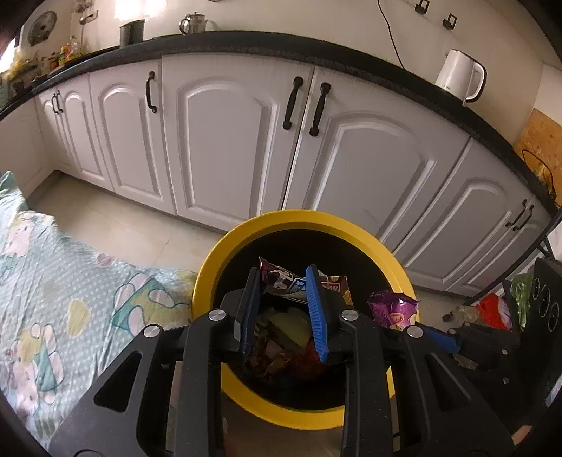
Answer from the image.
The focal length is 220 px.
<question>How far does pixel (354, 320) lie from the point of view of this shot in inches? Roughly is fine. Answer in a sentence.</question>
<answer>It's 3 in away.</answer>
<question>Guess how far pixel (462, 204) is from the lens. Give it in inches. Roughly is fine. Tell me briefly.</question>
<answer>Approximately 18 in.</answer>
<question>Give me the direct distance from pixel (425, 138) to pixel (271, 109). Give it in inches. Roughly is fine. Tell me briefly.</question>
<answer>Somewhere around 14 in.</answer>
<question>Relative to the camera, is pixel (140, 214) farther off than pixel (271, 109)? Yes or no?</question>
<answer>Yes.</answer>
